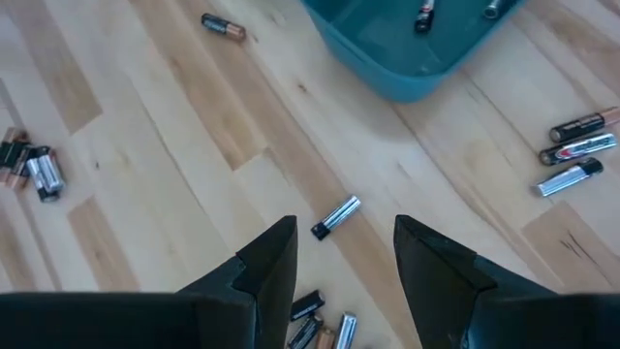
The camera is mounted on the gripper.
the lone silver battery located at 335,217 distance to camera (mm) = 274
the spot at 237,61 camera range (mm) = 324
estimated depth of the spot at 498,54 (mm) = 280
distance the spot at 364,211 to the lone silver battery located at 335,217 (mm) = 27
Distance (the spot at 531,35, the spot at 498,54) (mm) = 33
the spot at 384,42–the spot at 210,146 distance (mm) = 197
the spot at 364,211 distance to camera (mm) = 278
